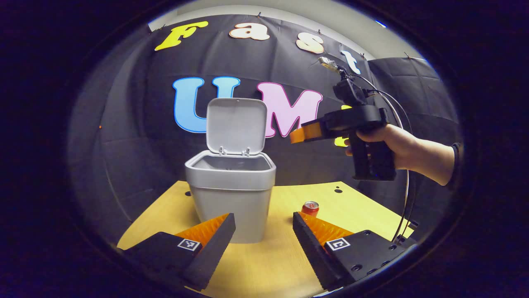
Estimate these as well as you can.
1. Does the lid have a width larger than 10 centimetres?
yes
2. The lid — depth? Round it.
about 40 centimetres
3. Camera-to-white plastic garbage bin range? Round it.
about 25 centimetres
